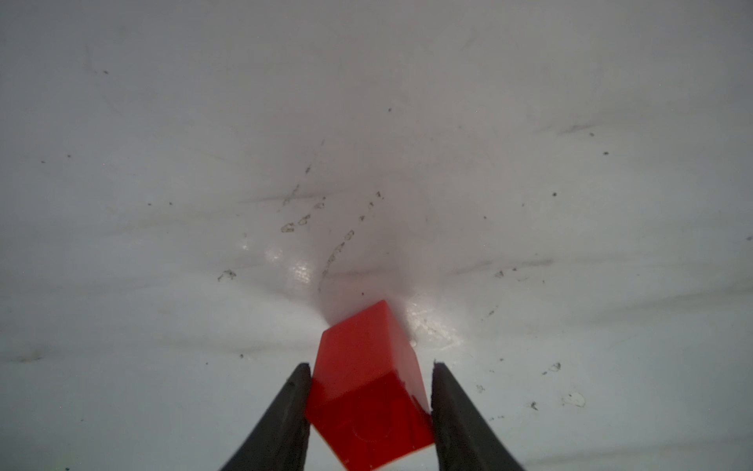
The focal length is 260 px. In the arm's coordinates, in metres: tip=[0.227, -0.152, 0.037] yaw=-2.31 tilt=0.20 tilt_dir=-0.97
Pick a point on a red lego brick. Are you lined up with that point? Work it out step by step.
Red lego brick: pixel (367, 406)
Going straight down, the gripper lands at: (373, 379)
Error right in the picture: about -0.003 m
Error up in the picture: about 0.003 m
Picture right, in the arm's axes = (cos(yaw), sin(yaw)) = (cos(-2.31), sin(-2.31)) = (-0.674, -0.739)
Picture up, in the arm's axes = (-sin(yaw), cos(yaw)) = (0.739, -0.674)
Move = error right * picture right + error up * picture up = -0.003 * (-0.674, -0.739) + 0.003 * (0.739, -0.674) = (0.004, 0.000) m
Target = tip + move = (0.227, -0.152) + (0.004, 0.000) = (0.231, -0.152) m
Length of the move = sqrt(0.004^2 + 0.000^2) = 0.004 m
Lined up (within 0.02 m)? 0.004 < 0.02, so yes
